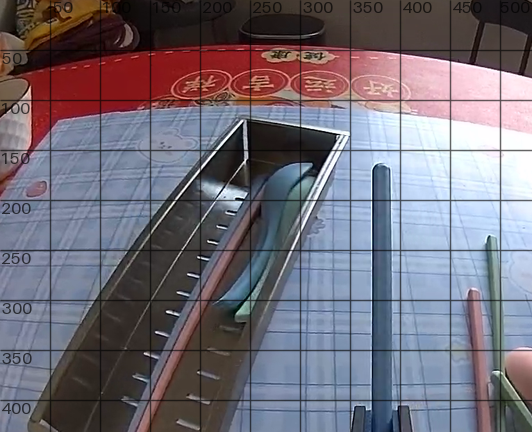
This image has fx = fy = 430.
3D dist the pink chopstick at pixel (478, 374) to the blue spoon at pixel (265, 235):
6.4 inches.
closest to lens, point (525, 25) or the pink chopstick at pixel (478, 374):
The pink chopstick at pixel (478, 374).
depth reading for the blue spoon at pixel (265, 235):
11.4 inches.
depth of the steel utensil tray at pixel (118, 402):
8.6 inches.
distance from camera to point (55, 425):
7.2 inches.
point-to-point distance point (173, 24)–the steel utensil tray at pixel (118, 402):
38.5 inches.
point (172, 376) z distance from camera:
9.0 inches.
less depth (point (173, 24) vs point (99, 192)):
Point (99, 192).
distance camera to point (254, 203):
12.8 inches.
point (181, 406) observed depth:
8.5 inches.
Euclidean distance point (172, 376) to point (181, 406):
0.8 inches.
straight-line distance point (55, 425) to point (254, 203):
8.2 inches.
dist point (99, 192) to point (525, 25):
48.4 inches.
